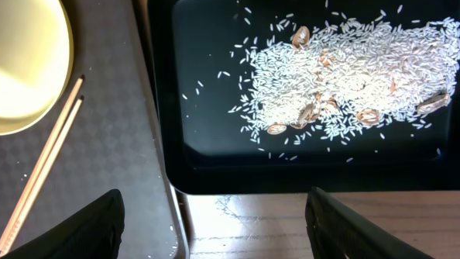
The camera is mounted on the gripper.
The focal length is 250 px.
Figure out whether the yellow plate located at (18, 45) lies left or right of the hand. Left
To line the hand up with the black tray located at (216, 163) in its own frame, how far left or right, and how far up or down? Right by 6mm / down by 78mm
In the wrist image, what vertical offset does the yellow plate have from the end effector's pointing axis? Up by 33mm
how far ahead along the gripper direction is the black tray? 144mm
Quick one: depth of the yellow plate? 254mm
